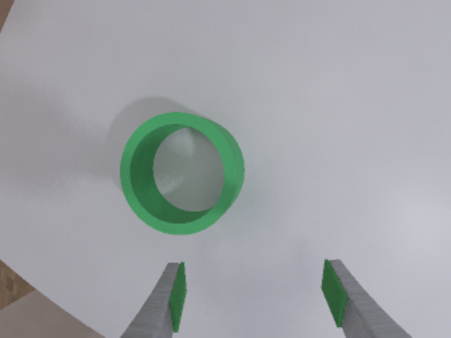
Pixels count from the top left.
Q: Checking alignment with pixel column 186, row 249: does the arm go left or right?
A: left
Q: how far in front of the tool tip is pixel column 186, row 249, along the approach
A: 5.2 inches
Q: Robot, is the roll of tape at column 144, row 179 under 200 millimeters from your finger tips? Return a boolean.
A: true
